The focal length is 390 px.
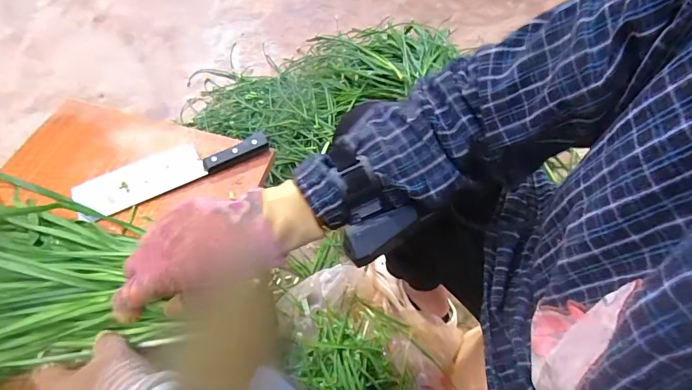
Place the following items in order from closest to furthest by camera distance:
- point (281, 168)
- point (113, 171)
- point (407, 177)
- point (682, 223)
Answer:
point (682, 223), point (407, 177), point (113, 171), point (281, 168)

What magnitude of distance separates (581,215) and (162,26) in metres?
1.424

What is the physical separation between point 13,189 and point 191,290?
42.0 cm

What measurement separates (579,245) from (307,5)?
1.344m

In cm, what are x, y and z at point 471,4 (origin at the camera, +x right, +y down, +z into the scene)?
(45.7, -69.2, 142.3)

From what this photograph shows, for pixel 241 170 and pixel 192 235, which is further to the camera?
pixel 241 170

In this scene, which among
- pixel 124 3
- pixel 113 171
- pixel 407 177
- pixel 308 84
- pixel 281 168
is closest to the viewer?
pixel 407 177

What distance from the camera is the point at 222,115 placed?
39.44 inches

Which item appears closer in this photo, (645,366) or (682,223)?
(645,366)

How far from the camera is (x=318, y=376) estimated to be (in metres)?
0.622

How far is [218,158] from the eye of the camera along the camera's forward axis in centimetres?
58.0

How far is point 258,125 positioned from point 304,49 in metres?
0.415

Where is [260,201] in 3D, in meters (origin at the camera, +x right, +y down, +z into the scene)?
(-0.072, 0.005, 0.327)

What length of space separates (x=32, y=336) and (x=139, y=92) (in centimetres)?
85.5

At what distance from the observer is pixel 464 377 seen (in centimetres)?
62.2

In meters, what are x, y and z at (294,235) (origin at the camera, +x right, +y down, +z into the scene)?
(-0.043, 0.034, 0.328)

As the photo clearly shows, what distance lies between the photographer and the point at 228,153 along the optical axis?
58.4 cm

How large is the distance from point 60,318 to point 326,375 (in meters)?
0.385

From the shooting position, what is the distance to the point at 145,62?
46.46 inches

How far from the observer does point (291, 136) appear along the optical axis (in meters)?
0.891

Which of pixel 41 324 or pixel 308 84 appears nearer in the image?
pixel 41 324

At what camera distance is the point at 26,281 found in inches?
14.89

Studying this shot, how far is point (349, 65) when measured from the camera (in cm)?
96.1
